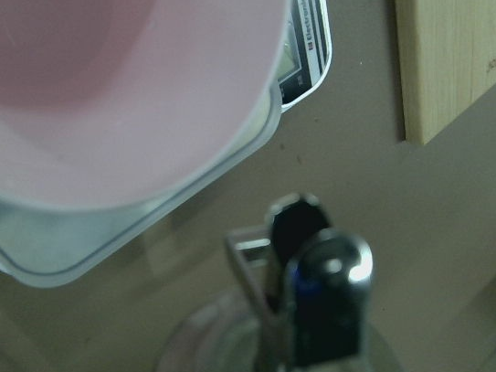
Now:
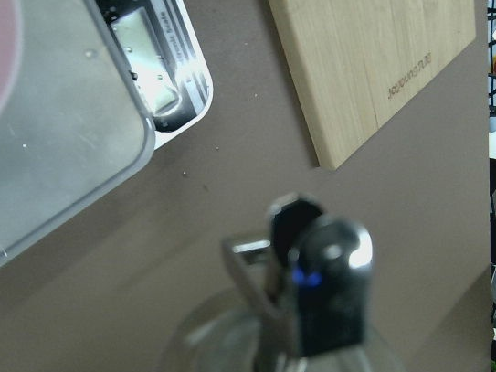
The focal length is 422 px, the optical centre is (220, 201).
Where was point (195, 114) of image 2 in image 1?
[310, 85]
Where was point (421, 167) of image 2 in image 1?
[494, 144]
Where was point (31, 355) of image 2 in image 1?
[124, 319]
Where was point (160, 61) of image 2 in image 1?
[288, 26]
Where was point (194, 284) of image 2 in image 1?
hidden
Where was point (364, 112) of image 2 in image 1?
[461, 86]
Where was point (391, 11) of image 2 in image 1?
out of view
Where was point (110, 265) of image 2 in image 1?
[202, 235]
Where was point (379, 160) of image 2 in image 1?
[459, 135]
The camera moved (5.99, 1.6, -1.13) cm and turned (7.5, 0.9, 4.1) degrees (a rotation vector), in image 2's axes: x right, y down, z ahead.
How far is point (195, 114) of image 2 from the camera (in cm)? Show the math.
Match in image 1: (310, 85)
Lens distortion: small
Corrected for the turn = (310, 85) rotated by (-7.5, -0.9, -4.1) degrees = (294, 137)
Parallax in x = 294 − 195 = 99 px
Pixels from centre = 294 − 220 = 74 px
Depth = (focal length × move right − pixels from centre × move ahead) / parallax = (422 × 5.99 − 74 × (-1.13)) / 99 = (2527.78 − (-83.62)) / 99 = 2611.4 / 99 = 26.4 cm
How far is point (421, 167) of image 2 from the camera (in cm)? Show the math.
Match in image 1: (494, 144)
Lens distortion: small
Corrected for the turn = (494, 144) rotated by (-7.5, -0.9, -4.1) degrees = (479, 181)
Parallax in x = 479 − 421 = 58 px
Pixels from centre = 479 − 220 = 259 px
Depth = (focal length × move right − pixels from centre × move ahead) / parallax = (422 × 5.99 − 259 × (-1.13)) / 58 = (2527.78 − (-292.67)) / 58 = 2820.45 / 58 = 48.6 cm
